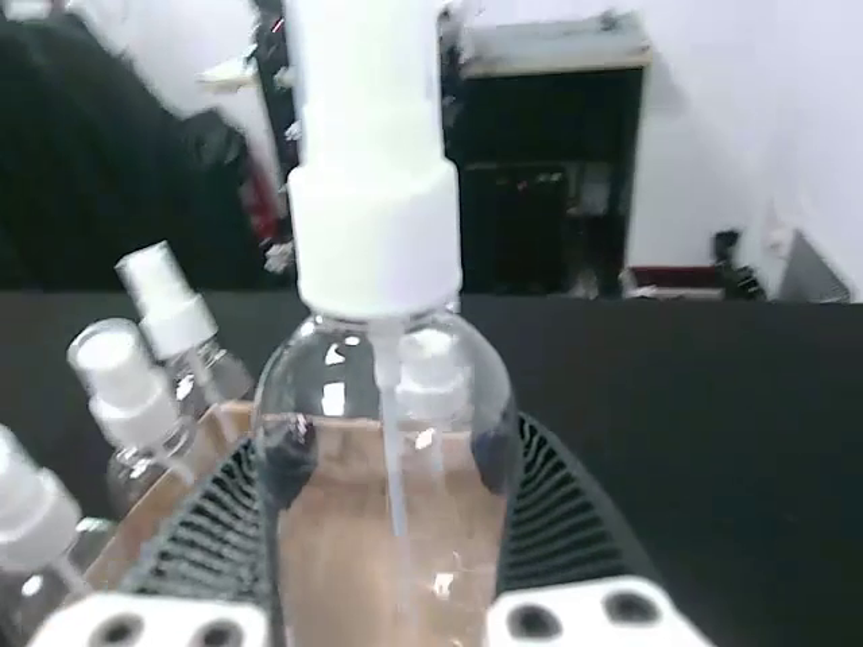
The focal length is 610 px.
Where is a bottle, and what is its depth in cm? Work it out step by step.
Pixel: (178, 324)
Edges: (131, 254), (222, 402)
Size in pixels = sqrt((222 - 131)^2 + (402 - 254)^2) = 174 px
True size ≈ 7.4 cm
Distance = focal length * true size / size in pixels = 610 * 7.4 / 174 = 25.9 cm
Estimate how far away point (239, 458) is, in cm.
10.6
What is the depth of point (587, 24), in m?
1.709
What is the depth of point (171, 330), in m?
0.247
